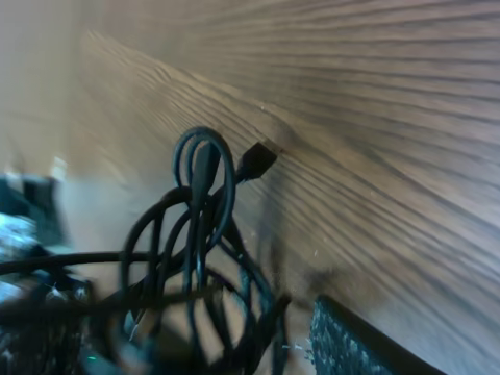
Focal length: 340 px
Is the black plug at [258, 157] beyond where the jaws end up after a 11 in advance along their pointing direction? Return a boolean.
False

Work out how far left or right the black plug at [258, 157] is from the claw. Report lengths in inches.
right: 1.5

